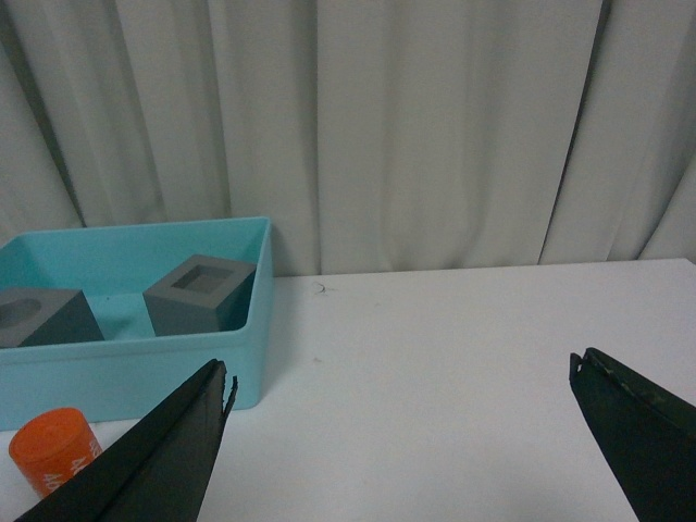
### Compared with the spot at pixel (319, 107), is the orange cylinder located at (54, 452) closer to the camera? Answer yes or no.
Yes

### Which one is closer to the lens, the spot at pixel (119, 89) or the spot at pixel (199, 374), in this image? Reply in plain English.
I'd say the spot at pixel (199, 374).

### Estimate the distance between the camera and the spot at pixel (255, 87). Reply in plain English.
Roughly 0.476 metres from the viewpoint.

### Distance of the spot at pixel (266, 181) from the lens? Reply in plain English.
About 0.540 metres from the camera.

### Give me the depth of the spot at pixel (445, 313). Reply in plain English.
Around 0.544 metres.

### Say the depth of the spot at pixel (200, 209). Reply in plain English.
Roughly 0.557 metres.

